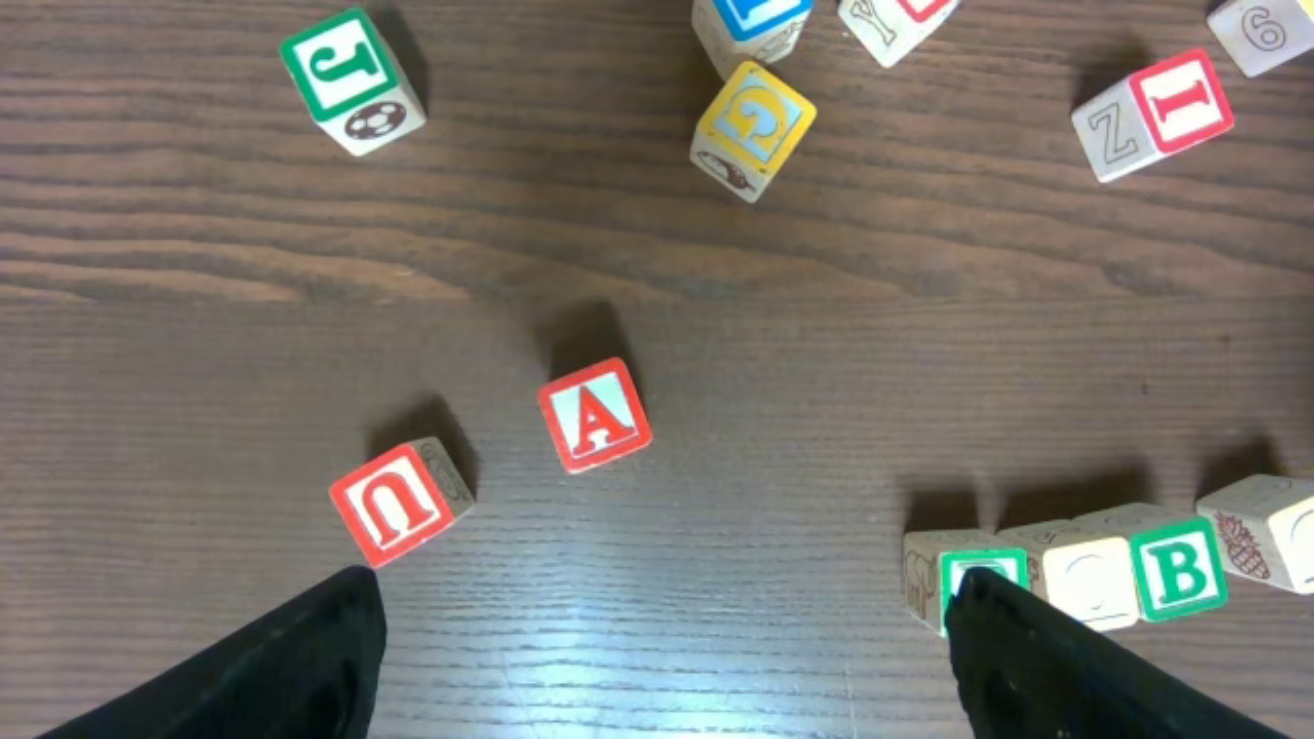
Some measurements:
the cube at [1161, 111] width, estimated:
2.9cm
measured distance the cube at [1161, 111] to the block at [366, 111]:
26.8cm
